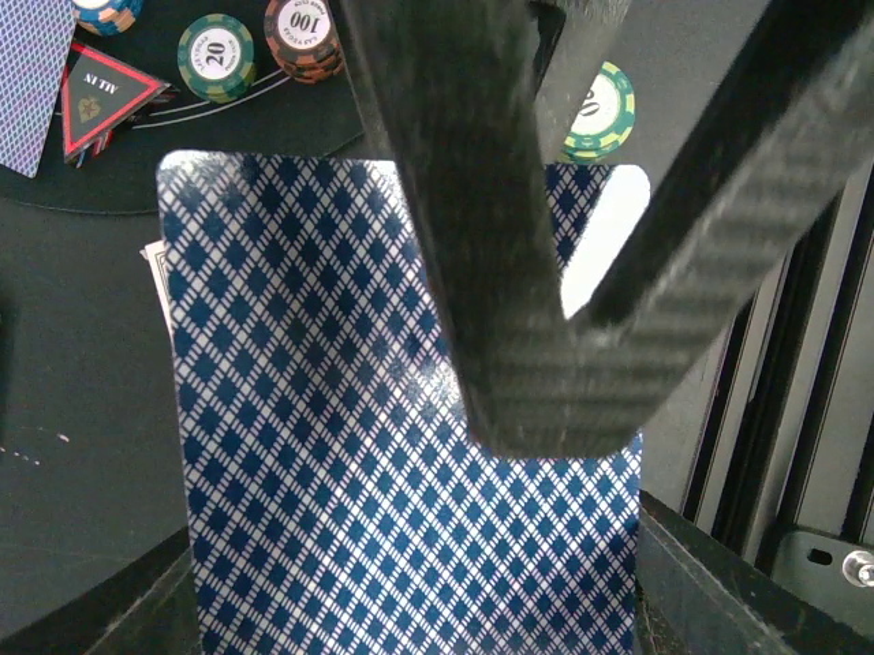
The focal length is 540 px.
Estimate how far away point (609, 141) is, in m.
0.230
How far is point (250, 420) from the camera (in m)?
0.063
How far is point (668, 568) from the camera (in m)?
0.071
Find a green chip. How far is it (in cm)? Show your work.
Pixel: (216, 47)
Endpoints: (178, 57), (253, 57)
Size in pixels = 253 - 178 = 75 px
True size ≈ 3.9 cm
Distance from the camera = focal length · true size / size in pixels = 540 · 3.9 / 75 = 28.1 cm
